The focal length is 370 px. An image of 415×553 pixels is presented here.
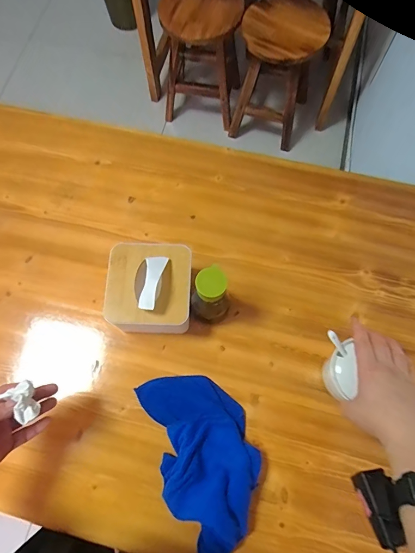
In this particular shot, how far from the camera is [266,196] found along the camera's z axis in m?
0.674

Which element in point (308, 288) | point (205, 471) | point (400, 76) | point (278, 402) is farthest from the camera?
point (400, 76)

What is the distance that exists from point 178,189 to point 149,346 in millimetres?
297

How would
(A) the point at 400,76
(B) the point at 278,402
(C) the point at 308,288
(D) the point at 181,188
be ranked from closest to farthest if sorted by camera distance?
(B) the point at 278,402 < (C) the point at 308,288 < (D) the point at 181,188 < (A) the point at 400,76

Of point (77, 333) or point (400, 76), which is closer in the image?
point (77, 333)

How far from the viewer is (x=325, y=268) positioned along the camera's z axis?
2.077 ft

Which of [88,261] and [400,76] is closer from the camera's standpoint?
[88,261]

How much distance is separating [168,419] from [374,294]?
391mm

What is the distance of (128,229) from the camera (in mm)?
665

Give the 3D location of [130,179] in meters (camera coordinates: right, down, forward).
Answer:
(-0.146, -0.183, 0.696)

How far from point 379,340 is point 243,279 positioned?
22.7cm

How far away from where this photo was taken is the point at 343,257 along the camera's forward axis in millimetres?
638

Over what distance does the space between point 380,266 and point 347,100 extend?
1186 mm

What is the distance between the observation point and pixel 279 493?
0.522 metres

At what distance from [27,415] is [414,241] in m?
0.650

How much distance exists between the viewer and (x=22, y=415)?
0.418 meters

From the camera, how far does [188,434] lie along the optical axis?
53.0cm

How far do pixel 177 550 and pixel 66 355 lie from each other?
325mm

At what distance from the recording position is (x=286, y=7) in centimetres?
125.2

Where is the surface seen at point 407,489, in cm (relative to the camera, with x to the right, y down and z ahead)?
(18.8, 20.1, 34.8)

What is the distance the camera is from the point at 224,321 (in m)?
0.605

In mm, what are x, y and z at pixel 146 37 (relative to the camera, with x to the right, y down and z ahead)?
(-228, -898, 1385)
